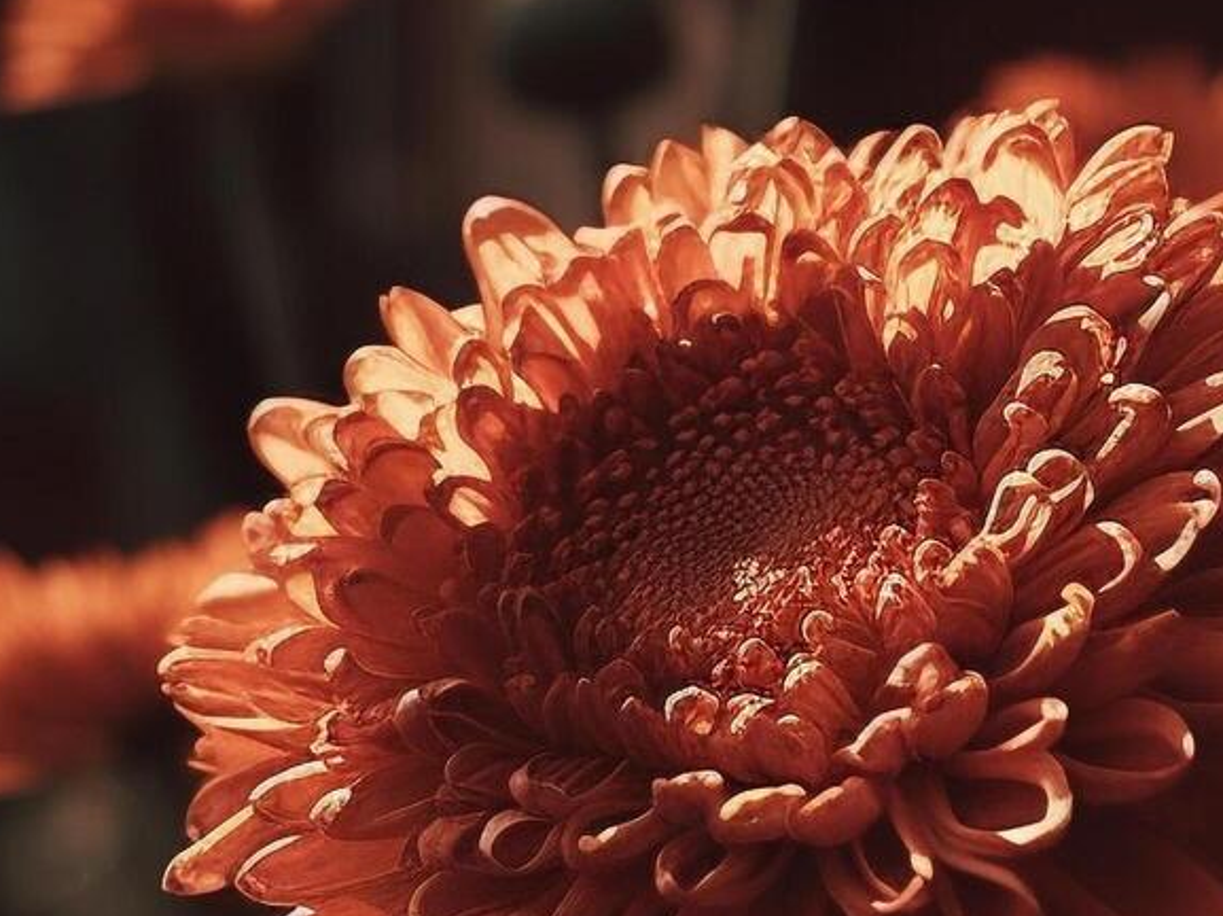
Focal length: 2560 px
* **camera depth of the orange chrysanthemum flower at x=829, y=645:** 0.14 m
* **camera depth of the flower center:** 0.16 m
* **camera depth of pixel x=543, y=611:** 0.15 m
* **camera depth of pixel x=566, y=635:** 0.15 m
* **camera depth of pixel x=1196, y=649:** 0.13 m
